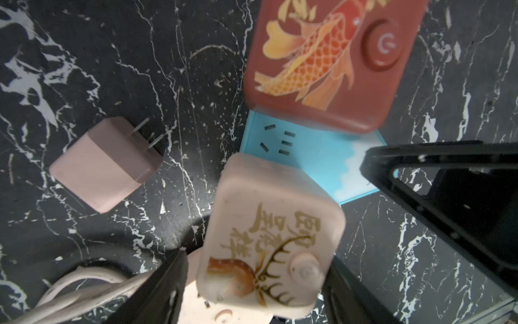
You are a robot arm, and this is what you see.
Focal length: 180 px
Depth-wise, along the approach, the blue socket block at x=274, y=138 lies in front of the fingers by 2.8in.
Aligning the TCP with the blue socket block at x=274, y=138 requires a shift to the right.
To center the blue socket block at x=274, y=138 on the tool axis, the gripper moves 0.6in right and 1.4in up.
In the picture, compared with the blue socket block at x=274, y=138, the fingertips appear lower.
